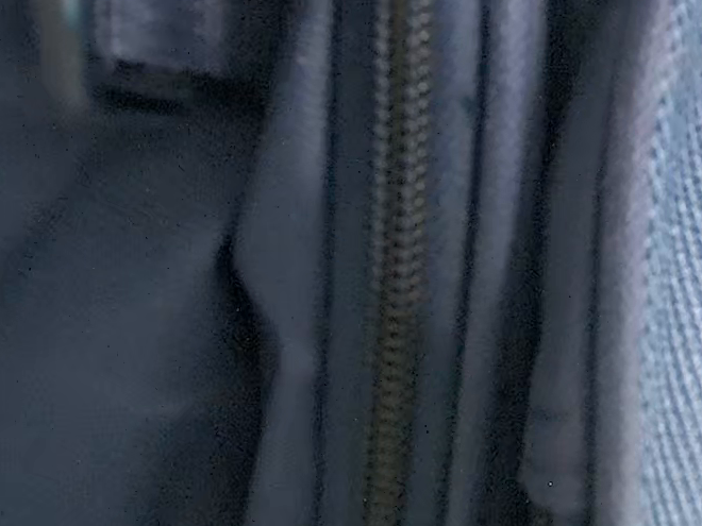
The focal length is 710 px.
The depth of the spot at pixel (410, 202) is 0.077 m.
From the lens, the spot at pixel (549, 259) is about 0.075 m away.
From the lens, the spot at pixel (404, 163) is about 0.076 m away.
The spot at pixel (564, 446) has a depth from the camera of 0.075 m.
